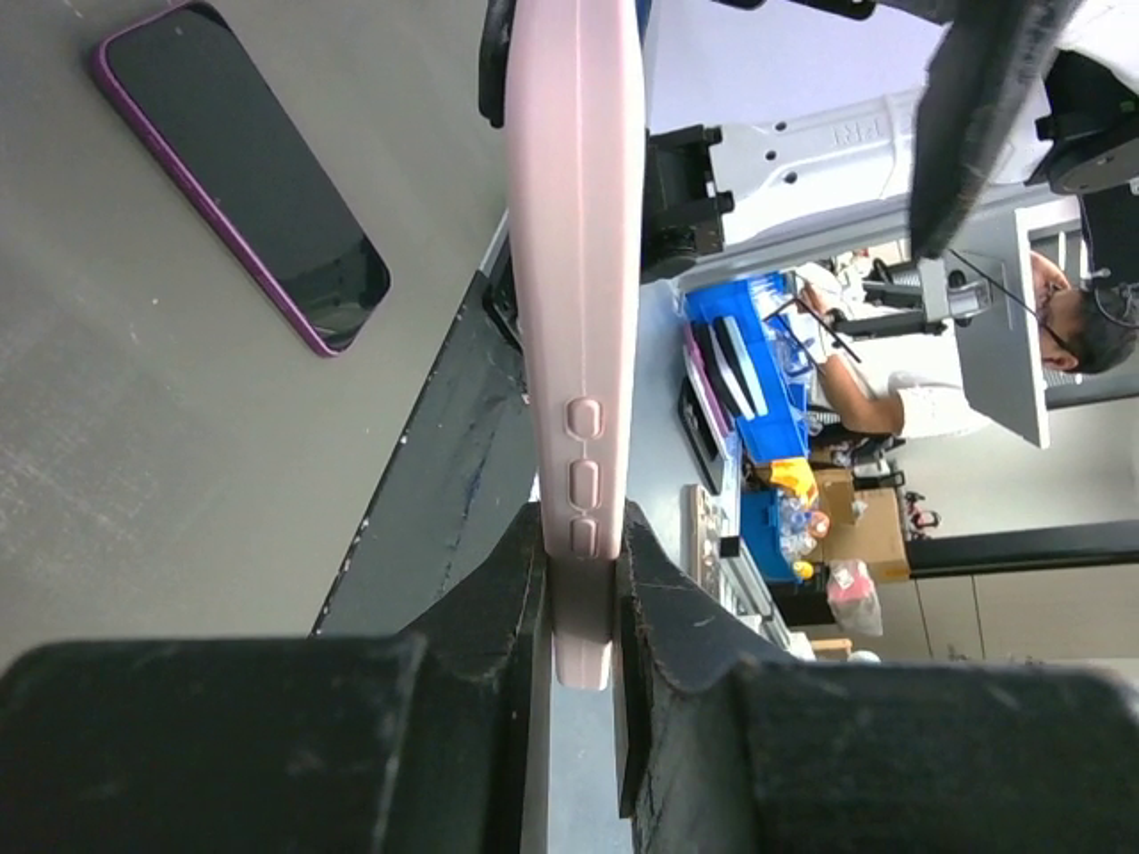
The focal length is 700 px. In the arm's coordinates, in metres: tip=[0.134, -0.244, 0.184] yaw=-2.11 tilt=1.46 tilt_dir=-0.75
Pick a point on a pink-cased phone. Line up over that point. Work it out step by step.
Pink-cased phone: pixel (575, 79)
Spot straight below the gripper: (119, 598)
Error right in the picture: about -0.090 m (as if seen from straight overhead; perspective puts the point's pixel right of the landing spot)
Error up in the picture: about 0.004 m
Picture right, in the arm's axes = (cos(yaw), sin(yaw)) = (cos(-2.11), sin(-2.11)) = (-0.513, -0.858)
Picture up, in the arm's axes = (-sin(yaw), cos(yaw)) = (0.858, -0.513)
Move = error right * picture right + error up * picture up = -0.090 * (-0.513, -0.858) + 0.004 * (0.858, -0.513) = (0.050, 0.075) m
New position = tip + move = (0.134, -0.244) + (0.050, 0.075) = (0.184, -0.169) m
Distance to move = sqrt(0.050^2 + 0.075^2) = 0.090 m
Lined up before the move (within 0.02 m)? 0.090 >= 0.02, so no
